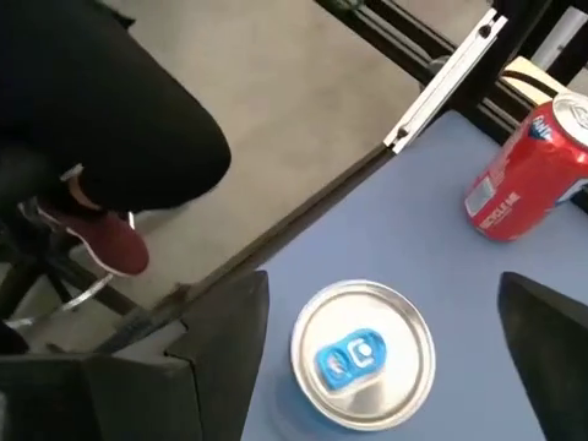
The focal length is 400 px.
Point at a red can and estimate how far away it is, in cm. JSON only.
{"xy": [557, 152], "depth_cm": 26.6}
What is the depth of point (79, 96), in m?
0.481
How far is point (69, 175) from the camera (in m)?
0.715
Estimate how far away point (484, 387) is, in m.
0.283
